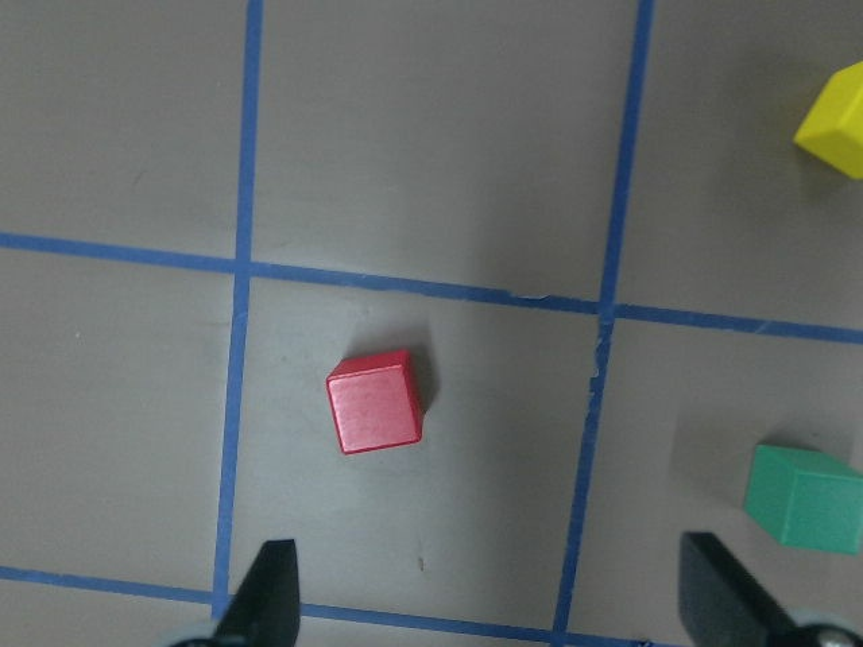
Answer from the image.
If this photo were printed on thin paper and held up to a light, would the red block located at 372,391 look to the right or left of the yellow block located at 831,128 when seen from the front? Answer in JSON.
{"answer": "left"}
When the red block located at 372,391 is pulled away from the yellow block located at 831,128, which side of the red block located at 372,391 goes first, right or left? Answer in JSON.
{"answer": "left"}
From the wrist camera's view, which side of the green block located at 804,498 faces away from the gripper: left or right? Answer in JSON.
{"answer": "right"}
